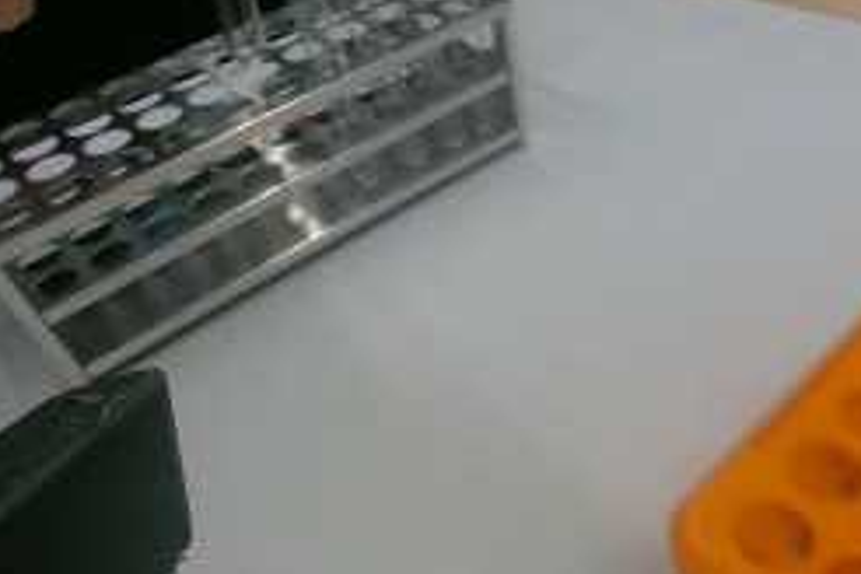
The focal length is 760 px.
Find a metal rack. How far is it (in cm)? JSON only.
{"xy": [162, 236], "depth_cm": 31.4}
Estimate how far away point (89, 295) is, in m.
0.293
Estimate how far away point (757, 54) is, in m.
0.420
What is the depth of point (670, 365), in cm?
27.5
